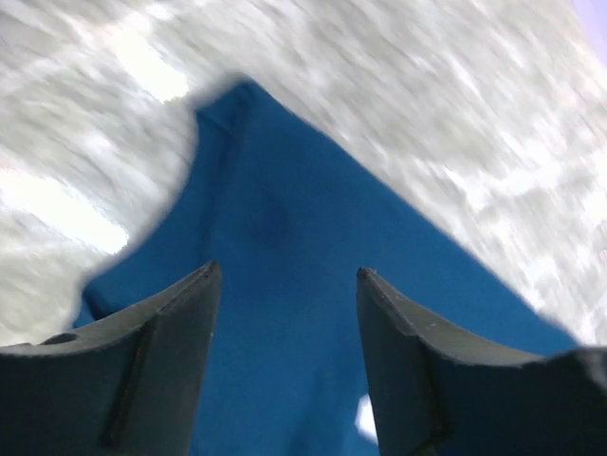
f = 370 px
Could you tell me how far apart the spot at pixel (x=159, y=151) and the spot at pixel (x=116, y=150) really are? -> Roughly 25 mm.
Depth estimate for the spot at pixel (x=158, y=244), please. -> Roughly 242 mm.
What's the 3D distance the spot at pixel (x=340, y=273) to the spot at pixel (x=485, y=327)? -> Roughly 166 mm.
Give an estimate of the distance between the spot at pixel (x=562, y=244) and the spot at pixel (x=158, y=244). -> Roughly 365 mm.
Which object lies further away from the lens, the spot at pixel (x=340, y=273) or the spot at pixel (x=562, y=244)? -> The spot at pixel (x=562, y=244).
Which is nearer in depth, the spot at pixel (x=485, y=327) or the spot at pixel (x=116, y=150)? -> The spot at pixel (x=116, y=150).
